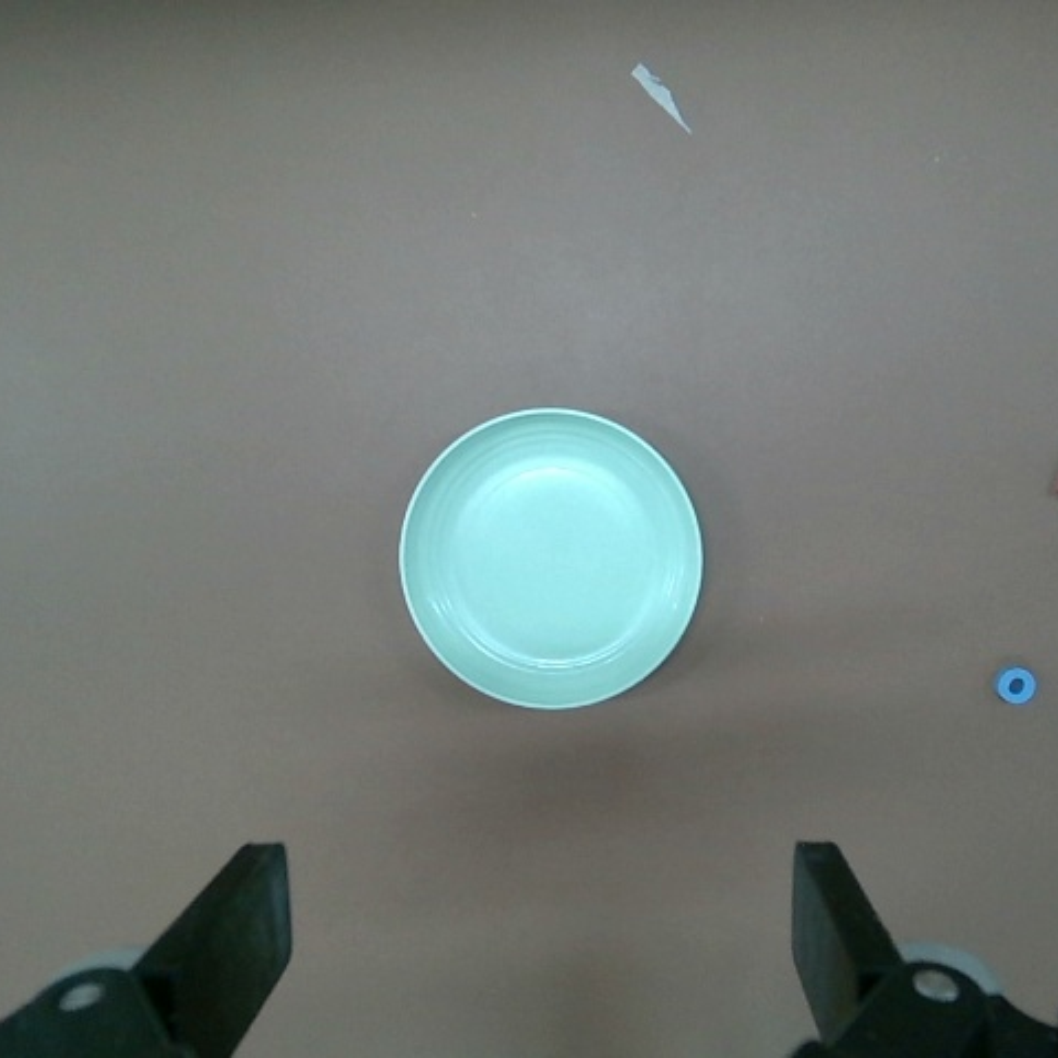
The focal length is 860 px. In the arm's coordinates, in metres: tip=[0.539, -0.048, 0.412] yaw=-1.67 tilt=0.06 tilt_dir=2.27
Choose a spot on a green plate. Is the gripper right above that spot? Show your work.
Green plate: pixel (549, 541)
Spot straight below the gripper: (609, 550)
Gap right in the image ≈ -0.040 m
Gap up in the image ≈ 0.007 m
Image right, in the arm's axes = (cos(yaw), sin(yaw)) = (cos(-1.67), sin(-1.67)) = (-0.099, -0.995)
Image up, in the arm's axes = (-sin(yaw), cos(yaw)) = (0.995, -0.099)
Move = gap right × image right + gap up × image up = -0.040 × (-0.099, -0.995) + 0.007 × (0.995, -0.099) = (0.011, 0.039) m
Goal = tip + move = (0.539, -0.048) + (0.011, 0.039) = (0.550, -0.009) m
Distance to move = √(0.011² + 0.039²) = 0.041 m
Lined up (within 0.02 m)? 0.041 ≥ 0.02, so no
